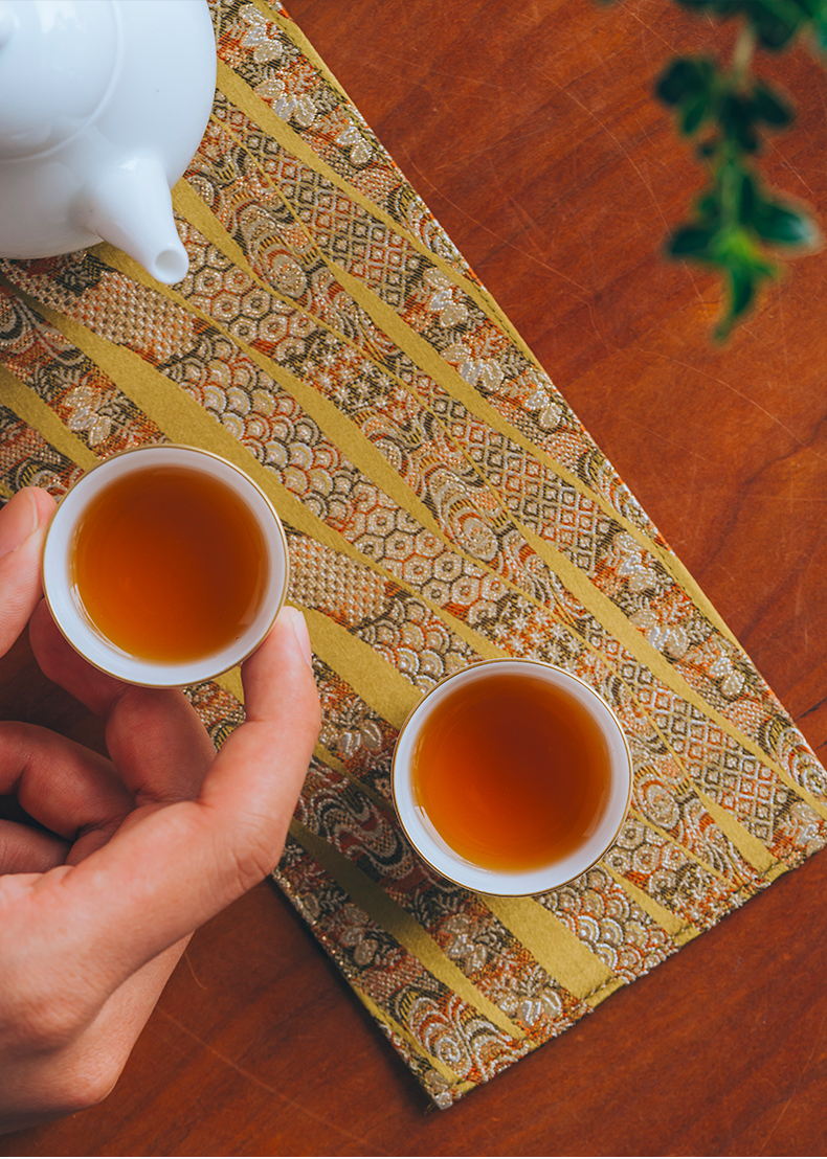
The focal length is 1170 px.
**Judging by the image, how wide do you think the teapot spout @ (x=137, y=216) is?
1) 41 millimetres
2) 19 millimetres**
2)

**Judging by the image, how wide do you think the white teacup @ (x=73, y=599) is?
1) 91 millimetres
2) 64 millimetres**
2)

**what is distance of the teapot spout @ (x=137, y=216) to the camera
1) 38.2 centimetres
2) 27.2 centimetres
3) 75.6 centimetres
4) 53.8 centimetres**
2)

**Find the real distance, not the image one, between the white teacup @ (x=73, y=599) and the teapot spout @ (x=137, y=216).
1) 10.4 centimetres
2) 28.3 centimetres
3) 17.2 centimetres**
1)

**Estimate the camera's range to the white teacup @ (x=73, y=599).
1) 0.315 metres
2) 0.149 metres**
1)

